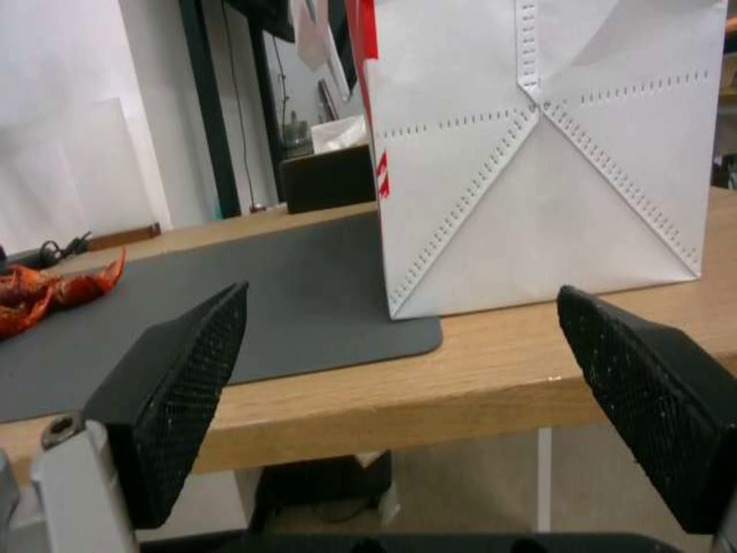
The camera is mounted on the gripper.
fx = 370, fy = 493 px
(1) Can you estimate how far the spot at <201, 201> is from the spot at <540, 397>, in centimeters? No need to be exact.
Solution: Approximately 100 centimetres
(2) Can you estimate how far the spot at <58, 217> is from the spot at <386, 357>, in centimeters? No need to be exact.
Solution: Approximately 99 centimetres
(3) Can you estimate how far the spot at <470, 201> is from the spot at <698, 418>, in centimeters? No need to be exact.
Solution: Approximately 17 centimetres
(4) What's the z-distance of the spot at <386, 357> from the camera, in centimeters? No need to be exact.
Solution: Approximately 22 centimetres
